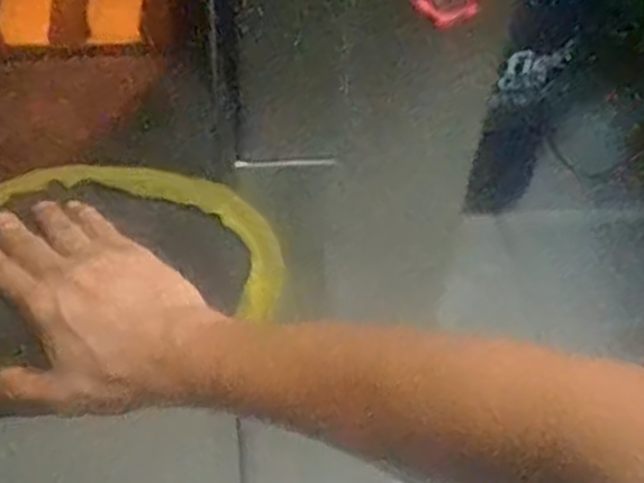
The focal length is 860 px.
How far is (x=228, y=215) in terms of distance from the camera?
562 millimetres

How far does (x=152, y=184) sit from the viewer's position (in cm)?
58.0

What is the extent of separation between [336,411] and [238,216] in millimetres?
221

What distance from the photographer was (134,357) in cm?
45.0

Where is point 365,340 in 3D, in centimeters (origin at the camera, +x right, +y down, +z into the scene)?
(1.8, 4.2, 36.4)

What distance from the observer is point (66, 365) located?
0.462 m

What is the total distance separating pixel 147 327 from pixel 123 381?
0.105 ft

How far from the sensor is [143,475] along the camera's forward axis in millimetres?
1322

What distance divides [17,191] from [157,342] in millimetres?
184

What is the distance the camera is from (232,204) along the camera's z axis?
569 mm

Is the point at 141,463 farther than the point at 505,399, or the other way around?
the point at 141,463

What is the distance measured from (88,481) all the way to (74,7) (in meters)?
0.724

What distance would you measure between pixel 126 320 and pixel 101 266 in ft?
0.139

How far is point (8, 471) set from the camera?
4.349 ft

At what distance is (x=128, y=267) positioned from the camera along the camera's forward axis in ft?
1.622

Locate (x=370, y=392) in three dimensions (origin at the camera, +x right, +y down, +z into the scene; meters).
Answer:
(0.019, 0.062, 0.349)

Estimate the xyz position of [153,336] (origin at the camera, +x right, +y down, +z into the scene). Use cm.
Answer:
(-9.1, 5.1, 45.6)

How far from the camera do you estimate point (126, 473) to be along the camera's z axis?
132.4 cm

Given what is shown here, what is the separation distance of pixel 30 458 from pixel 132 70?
862 mm

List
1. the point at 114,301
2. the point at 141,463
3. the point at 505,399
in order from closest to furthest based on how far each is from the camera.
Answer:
the point at 505,399 → the point at 114,301 → the point at 141,463

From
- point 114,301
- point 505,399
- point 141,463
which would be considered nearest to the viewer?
point 505,399
